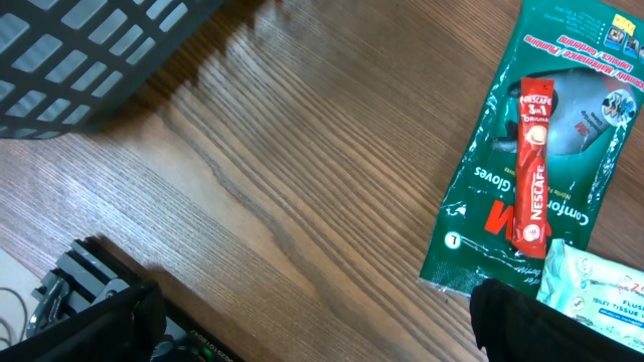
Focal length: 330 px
Query: If you covered the right half of this photo with your hand, would most of the pale tissue pack still be visible?
Result: no
Query: If a gradient fades the image to black at its top edge, which of the packet at <576, 45> or the pale tissue pack would be dimmed more?
Result: the packet
Query: If fog creeps into the image from the top edge, which of the packet at <576, 45> or the pale tissue pack is swallowed first?
Result: the packet
